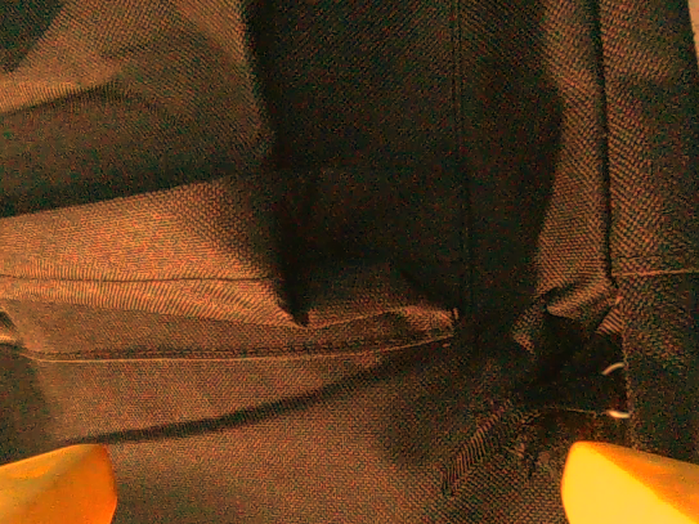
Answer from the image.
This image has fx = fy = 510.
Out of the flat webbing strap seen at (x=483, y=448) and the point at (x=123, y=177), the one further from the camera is the point at (x=123, y=177).
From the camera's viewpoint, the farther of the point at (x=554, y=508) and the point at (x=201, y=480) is the point at (x=201, y=480).
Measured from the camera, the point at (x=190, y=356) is 6.3 inches away.
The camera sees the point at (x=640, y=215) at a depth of 4.3 inches.
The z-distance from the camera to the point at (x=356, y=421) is 5.5 inches.
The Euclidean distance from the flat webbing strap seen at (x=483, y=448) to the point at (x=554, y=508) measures 0.9 inches.
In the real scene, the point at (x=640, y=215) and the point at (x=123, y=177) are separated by 5.7 inches, point to point.
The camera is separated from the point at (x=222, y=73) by 5.4 inches.
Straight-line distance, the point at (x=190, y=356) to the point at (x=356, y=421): 2.3 inches.
